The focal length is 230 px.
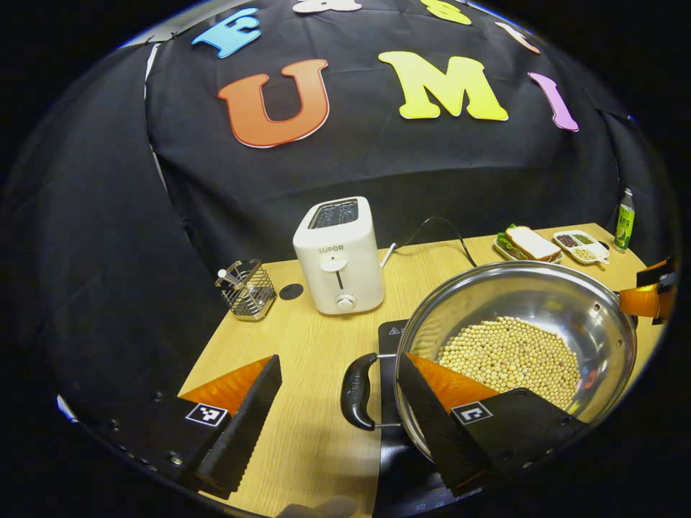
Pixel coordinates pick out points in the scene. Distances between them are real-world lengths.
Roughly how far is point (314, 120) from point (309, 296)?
1.492ft

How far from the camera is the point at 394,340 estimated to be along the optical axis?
251 millimetres

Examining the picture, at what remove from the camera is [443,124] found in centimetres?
43.7

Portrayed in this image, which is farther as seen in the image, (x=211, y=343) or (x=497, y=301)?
(x=211, y=343)

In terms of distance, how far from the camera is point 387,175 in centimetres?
51.7

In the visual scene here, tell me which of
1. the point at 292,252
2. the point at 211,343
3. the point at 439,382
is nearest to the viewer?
the point at 439,382

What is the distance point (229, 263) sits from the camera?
0.646m

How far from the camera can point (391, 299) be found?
38.3 centimetres

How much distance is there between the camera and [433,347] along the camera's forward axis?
8.21 inches

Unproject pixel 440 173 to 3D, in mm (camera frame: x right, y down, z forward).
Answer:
(238, -242, 503)

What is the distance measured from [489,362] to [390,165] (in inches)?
19.63

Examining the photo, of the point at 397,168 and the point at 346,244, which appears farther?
the point at 397,168

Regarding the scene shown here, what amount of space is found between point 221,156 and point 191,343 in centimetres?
62.0

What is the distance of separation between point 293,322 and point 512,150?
72.6 cm

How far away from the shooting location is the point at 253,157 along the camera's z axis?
49.3cm

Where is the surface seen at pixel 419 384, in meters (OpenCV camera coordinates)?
(0.042, 0.079, 0.105)

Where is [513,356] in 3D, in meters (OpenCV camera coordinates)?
(0.182, 0.118, 0.177)

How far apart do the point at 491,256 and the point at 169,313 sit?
83.8 centimetres

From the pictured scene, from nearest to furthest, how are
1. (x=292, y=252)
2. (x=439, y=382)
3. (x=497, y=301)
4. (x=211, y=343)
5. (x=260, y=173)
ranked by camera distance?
(x=439, y=382)
(x=497, y=301)
(x=211, y=343)
(x=260, y=173)
(x=292, y=252)

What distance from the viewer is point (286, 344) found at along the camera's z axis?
1.063 ft

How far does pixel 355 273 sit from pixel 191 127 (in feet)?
2.061

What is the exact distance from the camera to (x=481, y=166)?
0.480 metres

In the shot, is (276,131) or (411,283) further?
(276,131)
